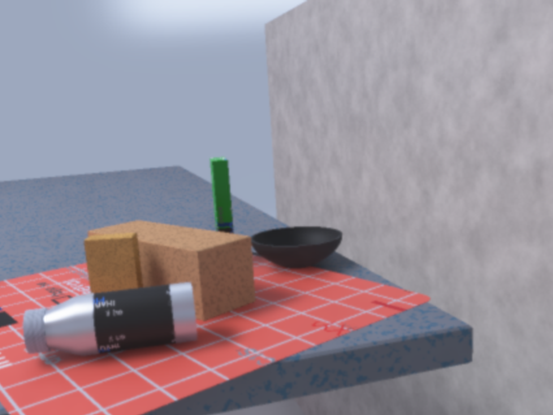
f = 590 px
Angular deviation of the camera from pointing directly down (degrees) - 81°
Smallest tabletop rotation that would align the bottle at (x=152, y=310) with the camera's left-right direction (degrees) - 12°
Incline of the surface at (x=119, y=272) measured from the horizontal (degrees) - 90°
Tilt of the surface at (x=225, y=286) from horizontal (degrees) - 90°
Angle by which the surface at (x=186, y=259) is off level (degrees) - 90°
